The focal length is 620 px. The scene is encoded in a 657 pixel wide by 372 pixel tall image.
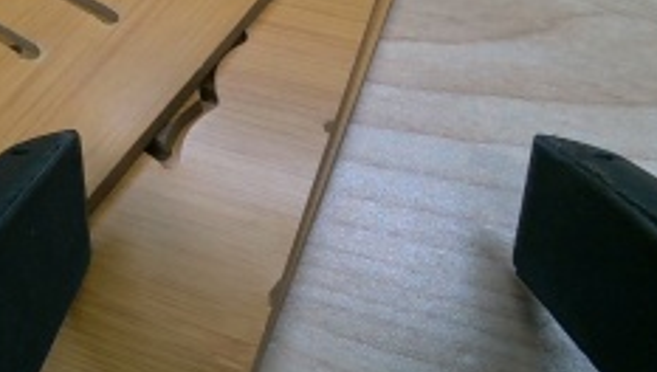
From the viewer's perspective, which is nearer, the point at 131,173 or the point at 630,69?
the point at 131,173

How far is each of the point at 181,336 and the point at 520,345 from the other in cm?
5.5

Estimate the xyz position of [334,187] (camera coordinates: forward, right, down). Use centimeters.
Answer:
(11.8, 0.1, 0.0)

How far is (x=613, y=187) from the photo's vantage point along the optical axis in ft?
0.26

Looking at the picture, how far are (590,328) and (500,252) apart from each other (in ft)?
0.10

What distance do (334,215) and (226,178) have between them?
0.02 m

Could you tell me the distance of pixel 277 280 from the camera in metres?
0.10

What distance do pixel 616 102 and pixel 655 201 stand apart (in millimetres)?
58

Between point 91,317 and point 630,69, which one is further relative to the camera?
point 630,69

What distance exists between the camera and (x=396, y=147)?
4.79 inches

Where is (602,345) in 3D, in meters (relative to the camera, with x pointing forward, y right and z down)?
(0.081, 0.033, 0.019)

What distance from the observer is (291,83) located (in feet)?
0.39

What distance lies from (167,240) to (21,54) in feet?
0.15

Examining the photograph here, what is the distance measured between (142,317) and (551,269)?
6.2cm

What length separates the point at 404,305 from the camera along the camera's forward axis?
108mm

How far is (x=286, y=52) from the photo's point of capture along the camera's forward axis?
122 mm

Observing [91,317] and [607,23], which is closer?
[91,317]

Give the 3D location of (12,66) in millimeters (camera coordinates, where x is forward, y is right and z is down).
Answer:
(101, -56, -21)

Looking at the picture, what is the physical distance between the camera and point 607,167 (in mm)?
83

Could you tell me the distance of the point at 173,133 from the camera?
0.377 ft

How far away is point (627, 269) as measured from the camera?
7.6 cm
